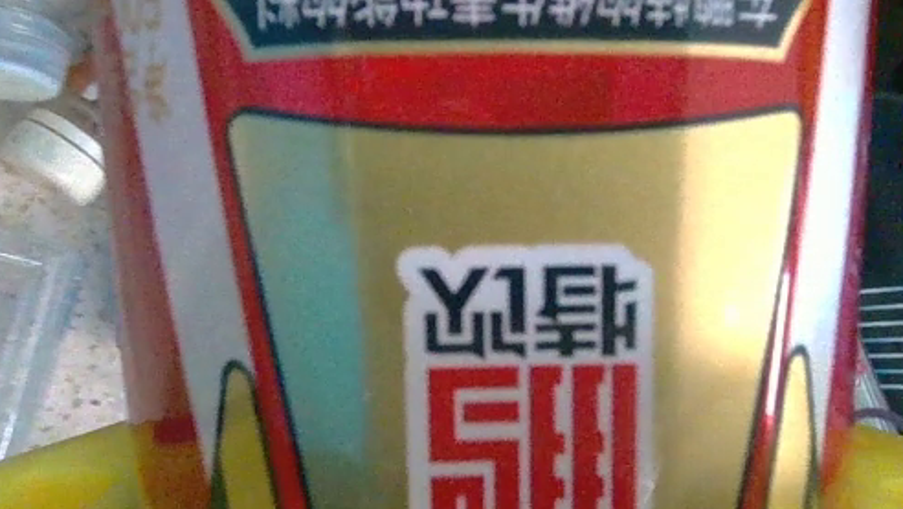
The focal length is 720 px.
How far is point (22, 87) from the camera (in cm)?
21.4
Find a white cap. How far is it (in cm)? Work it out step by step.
Position in the image: (46, 147)
Endpoints: (45, 178), (75, 125)
Size in pixels = √((75 - 45)² + (178 - 125)²) = 61 px
Actual size ≈ 1.9 cm
Distance = focal length × actual size / size in pixels = 720 × 1.9 / 61 = 22.4 cm
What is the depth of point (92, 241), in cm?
25.4
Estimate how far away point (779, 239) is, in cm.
5.8
